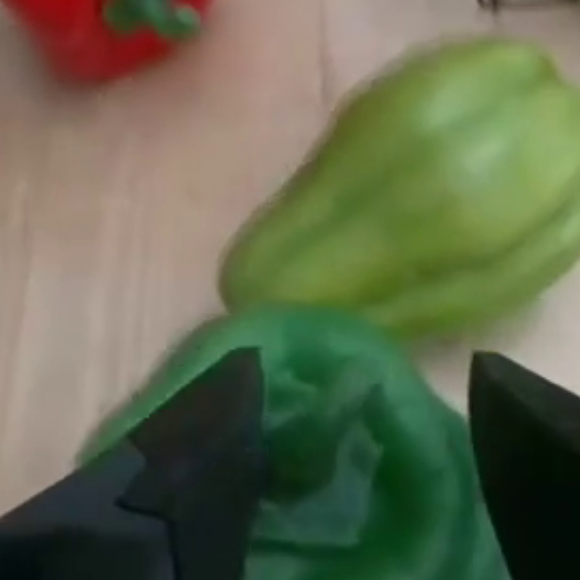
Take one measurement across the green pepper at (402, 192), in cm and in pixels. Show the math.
Real size ≈ 6.4 cm
Endpoints: (328, 132), (532, 297)
Size in the image = sqrt((532 - 328)^2 + (297 - 132)^2) = 262 px
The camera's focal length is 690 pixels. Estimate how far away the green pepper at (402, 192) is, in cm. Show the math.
Distance from the camera = focal length * real size / size in the image = 690 * 6.4 / 262 = 16.9 cm
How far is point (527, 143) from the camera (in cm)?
15.8
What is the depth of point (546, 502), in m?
0.080
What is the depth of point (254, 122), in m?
0.233
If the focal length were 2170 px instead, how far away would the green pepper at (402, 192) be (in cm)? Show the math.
Distance from the camera = focal length * real size / size in the image = 2170 * 6.4 / 262 = 53.0 cm
